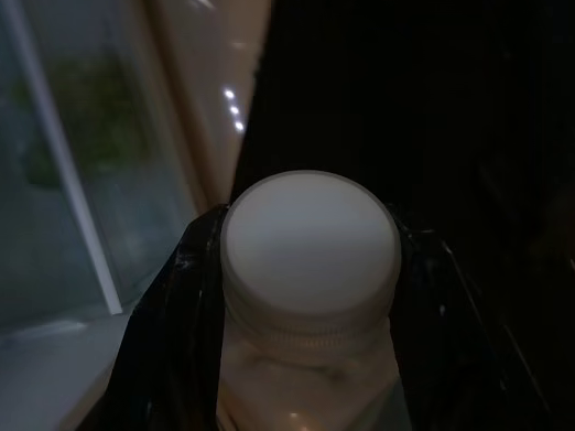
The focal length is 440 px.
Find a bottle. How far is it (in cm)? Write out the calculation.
Position in the image: (311, 254)
Edges: (224, 300), (390, 301)
Span in the image = √((390 - 224)² + (301 - 300)²) = 166 px
Actual span ≈ 3.1 cm
Depth = focal length · actual span / span in the image = 440 · 3.1 / 166 = 8.2 cm
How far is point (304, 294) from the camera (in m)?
0.076
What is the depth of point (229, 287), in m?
0.081
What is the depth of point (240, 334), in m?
0.090
